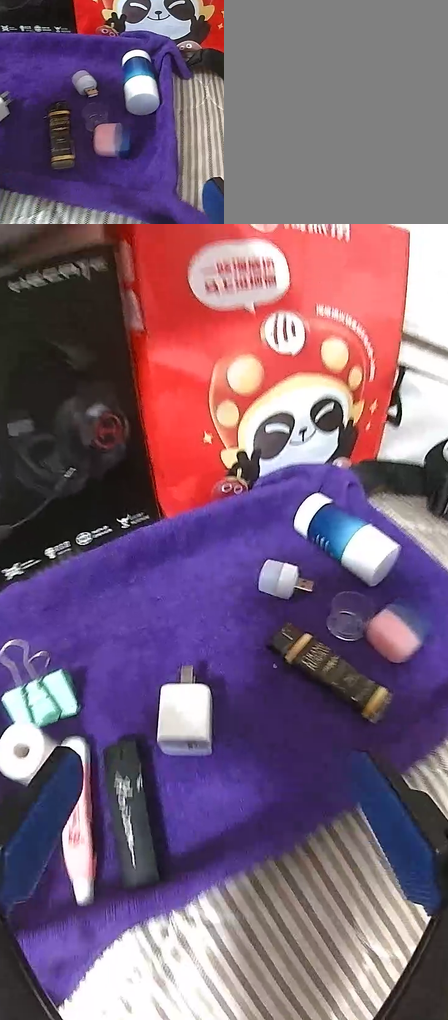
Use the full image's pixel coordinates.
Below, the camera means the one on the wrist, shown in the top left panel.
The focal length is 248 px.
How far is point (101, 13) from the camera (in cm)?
31.1
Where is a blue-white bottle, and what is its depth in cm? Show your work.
Pixel: (138, 82)
Opposite edges: (123, 85), (156, 79)
Apparent size = √((156 − 123)² + (85 − 79)²) = 34 px
Real size ≈ 3.6 cm
Distance = focal length × real size / apparent size = 248 × 3.6 / 34 = 26.3 cm
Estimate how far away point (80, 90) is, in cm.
28.1
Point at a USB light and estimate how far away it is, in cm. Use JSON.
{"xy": [84, 82], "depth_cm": 27.8}
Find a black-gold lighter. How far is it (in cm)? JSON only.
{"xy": [61, 134], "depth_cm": 24.4}
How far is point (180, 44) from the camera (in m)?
0.321
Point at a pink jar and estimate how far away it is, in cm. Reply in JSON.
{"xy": [110, 139], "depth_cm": 22.9}
